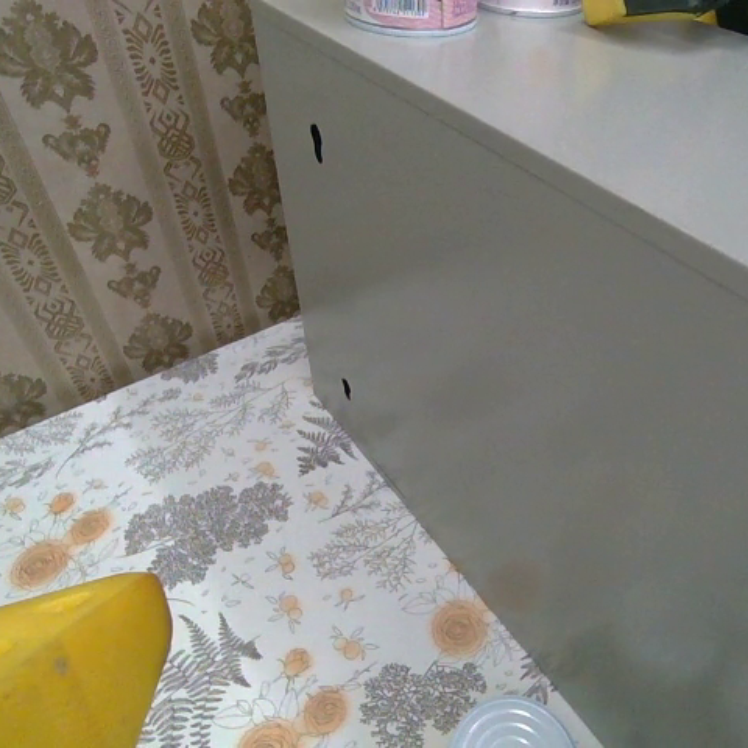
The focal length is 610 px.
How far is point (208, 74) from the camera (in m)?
0.508
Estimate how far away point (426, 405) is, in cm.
39.6
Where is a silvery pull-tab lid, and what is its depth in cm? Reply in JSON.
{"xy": [507, 720], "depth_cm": 34.6}
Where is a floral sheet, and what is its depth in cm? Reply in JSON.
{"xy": [331, 630], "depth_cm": 44.0}
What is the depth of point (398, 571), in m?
0.475
